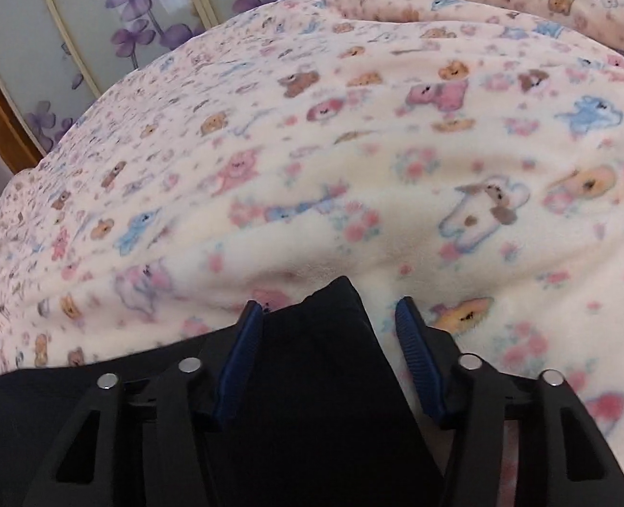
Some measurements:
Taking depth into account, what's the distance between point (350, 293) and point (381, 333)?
approximately 0.020 m
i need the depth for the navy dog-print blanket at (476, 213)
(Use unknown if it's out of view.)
unknown
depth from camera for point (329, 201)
approximately 0.135 m
